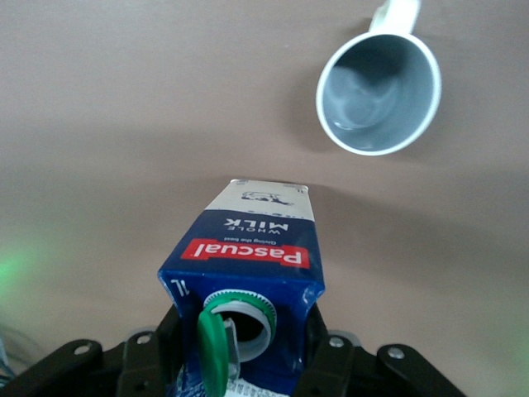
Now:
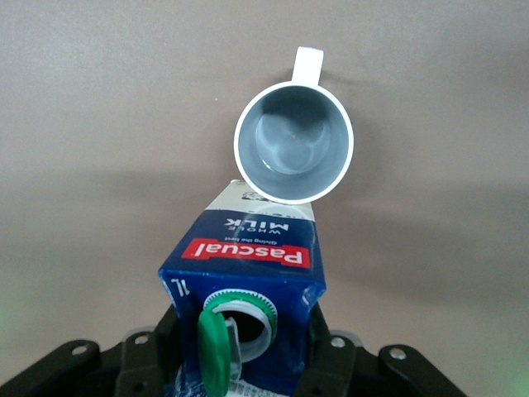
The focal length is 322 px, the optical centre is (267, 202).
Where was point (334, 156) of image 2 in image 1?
[406, 112]
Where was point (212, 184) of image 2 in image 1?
[272, 133]
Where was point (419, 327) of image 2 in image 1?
[457, 287]
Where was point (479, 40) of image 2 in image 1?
out of view
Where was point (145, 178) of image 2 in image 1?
[206, 123]
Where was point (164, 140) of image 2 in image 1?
[228, 86]
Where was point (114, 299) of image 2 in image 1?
[167, 238]
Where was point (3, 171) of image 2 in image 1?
[70, 108]
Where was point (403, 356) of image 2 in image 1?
on the gripper
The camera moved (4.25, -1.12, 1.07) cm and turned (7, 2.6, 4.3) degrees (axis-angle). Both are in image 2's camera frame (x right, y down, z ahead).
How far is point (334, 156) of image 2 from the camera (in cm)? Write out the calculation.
Match in image 1: (406, 112)
Lens distortion: small
Corrected for the turn = (406, 112) rotated by (-7, -2.6, -4.3) degrees = (380, 145)
Disparity in x = 380 − 334 = 46 px
Pixels from centre = 380 − 267 = 113 px
Depth = (focal length × move right − pixels from centre × move ahead) / disparity = (322 × 4.25 − 113 × 1.07) / 46 = (1368.5 − 120.91) / 46 = 1247.59 / 46 = 27.1 cm
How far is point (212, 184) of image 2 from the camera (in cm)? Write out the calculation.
Match in image 1: (272, 133)
Lens distortion: small
Corrected for the turn = (272, 133) rotated by (-7, -2.6, -4.3) degrees = (254, 174)
Disparity in x = 254 − 212 = 42 px
Pixels from centre = 254 − 267 = -13 px
Depth = (focal length × move right − pixels from centre × move ahead) / disparity = (322 × 4.25 − (-13) × 1.07) / 42 = (1368.5 − (-13.91)) / 42 = 1382.41 / 42 = 32.9 cm
